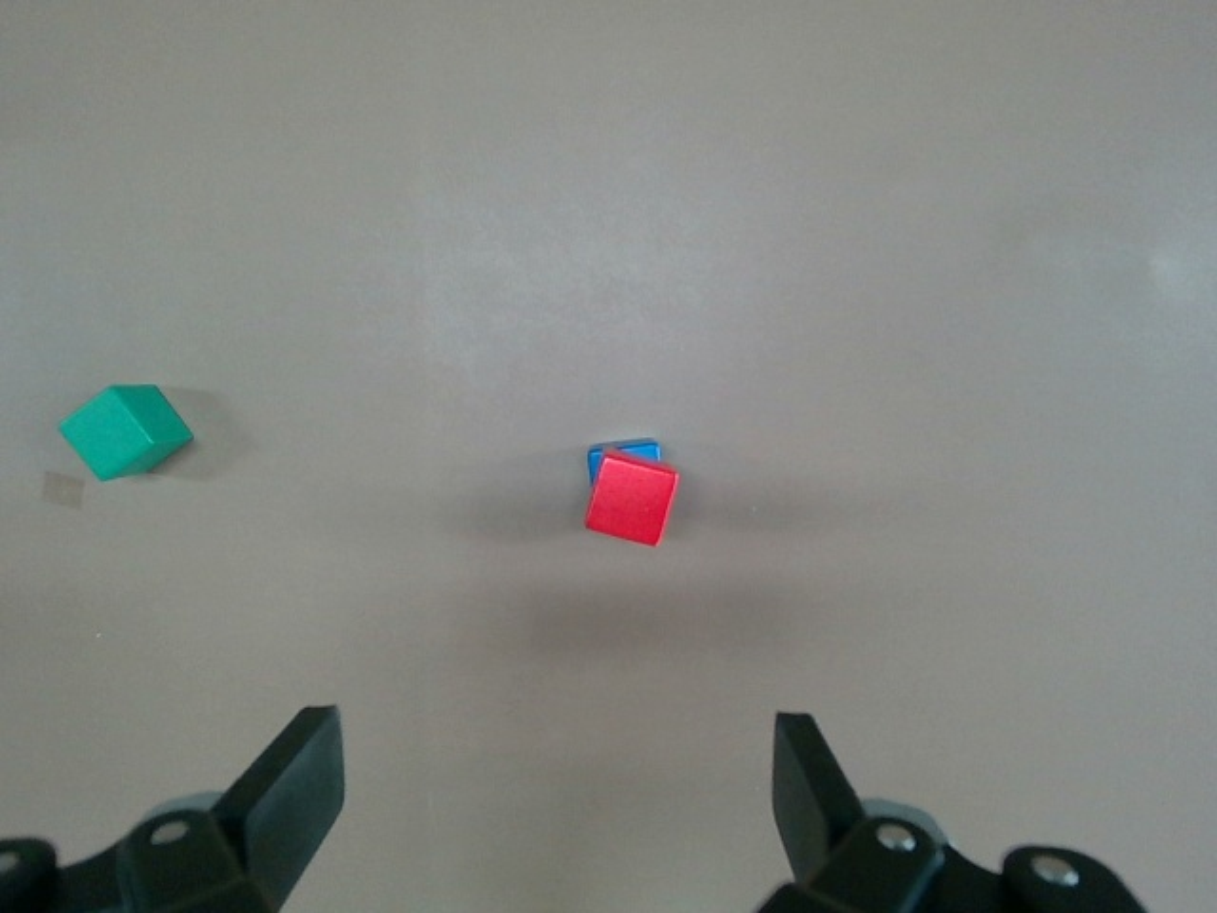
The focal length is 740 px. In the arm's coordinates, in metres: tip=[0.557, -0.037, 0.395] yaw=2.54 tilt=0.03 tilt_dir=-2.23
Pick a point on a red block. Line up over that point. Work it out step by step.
Red block: at (632, 501)
Spot straight below the gripper: (590, 513)
Offset right in the image ≈ 0.026 m
Offset up in the image ≈ 0.008 m
Image right, in the arm's axes = (cos(yaw), sin(yaw)) = (cos(2.54), sin(2.54)) = (-0.824, 0.566)
Image up, in the arm's axes = (-sin(yaw), cos(yaw)) = (-0.566, -0.824)
Move = offset right * image right + offset up * image up = 0.026 * (-0.824, 0.566) + 0.008 * (-0.566, -0.824) = (-0.026, 0.008) m
Goal = tip + move = (0.557, -0.037) + (-0.026, 0.008) = (0.531, -0.029) m
Distance to move = sqrt((-0.026)^2 + 0.008^2) = 0.027 m
Lined up to begin with (within 0.02 m)? 0.027 >= 0.02, so no
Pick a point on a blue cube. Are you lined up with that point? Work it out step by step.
Blue cube: at (649, 451)
Spot straight below the gripper: (590, 513)
Offset right in the image ≈ 0.040 m
Offset up in the image ≈ 0.036 m
Image right, in the arm's axes = (cos(yaw), sin(yaw)) = (cos(2.54), sin(2.54)) = (-0.824, 0.566)
Image up, in the arm's axes = (-sin(yaw), cos(yaw)) = (-0.566, -0.824)
Move = offset right * image right + offset up * image up = 0.040 * (-0.824, 0.566) + 0.036 * (-0.566, -0.824) = (-0.053, -0.007) m
Goal = tip + move = (0.557, -0.037) + (-0.053, -0.007) = (0.504, -0.044) m
Distance to move = sqrt((-0.053)^2 + (-0.007)^2) = 0.053 m
Lined up (within 0.02 m)? 0.053 >= 0.02, so no
